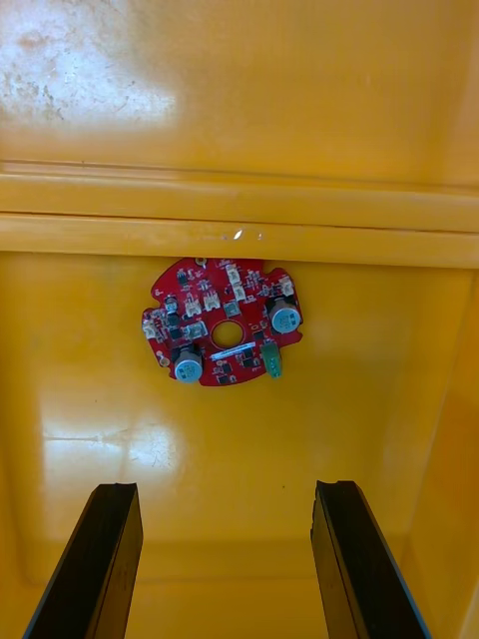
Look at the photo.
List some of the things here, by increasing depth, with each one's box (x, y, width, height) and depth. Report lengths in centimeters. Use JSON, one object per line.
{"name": "yellow plastic bin", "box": [0, 0, 479, 639], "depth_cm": 21.3}
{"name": "red circuit board", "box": [143, 258, 159, 128], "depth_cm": 22.1}

